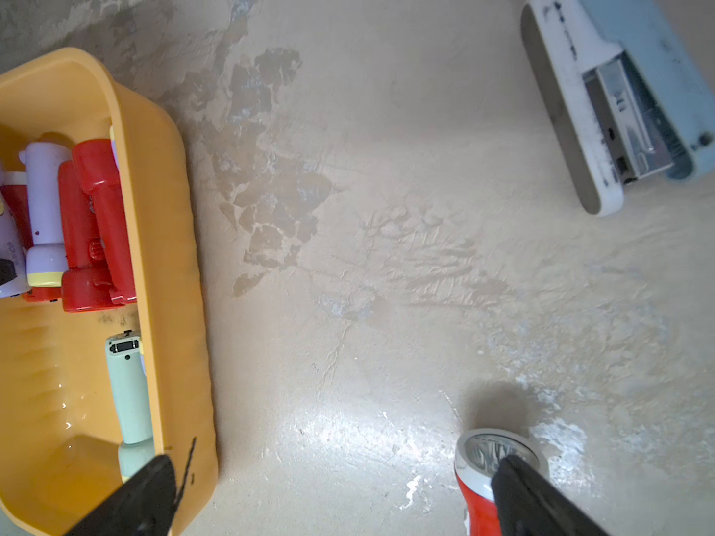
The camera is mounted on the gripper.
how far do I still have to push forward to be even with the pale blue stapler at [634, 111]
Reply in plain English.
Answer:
The approach-axis offset between the TCP and the pale blue stapler at [634, 111] is 10.7 cm.
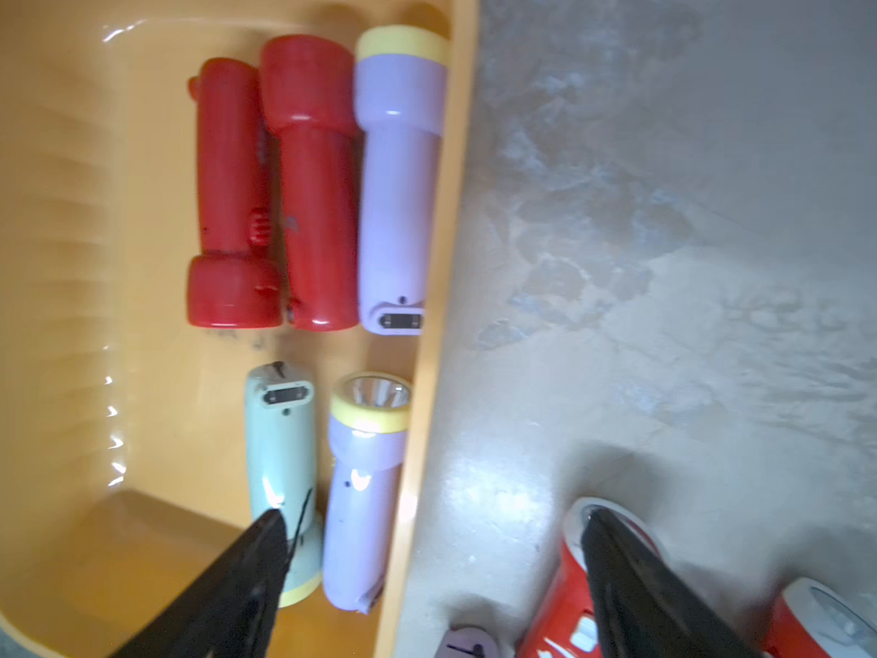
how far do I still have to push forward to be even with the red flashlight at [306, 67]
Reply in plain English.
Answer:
The approach-axis offset between the TCP and the red flashlight at [306, 67] is 12.6 cm.
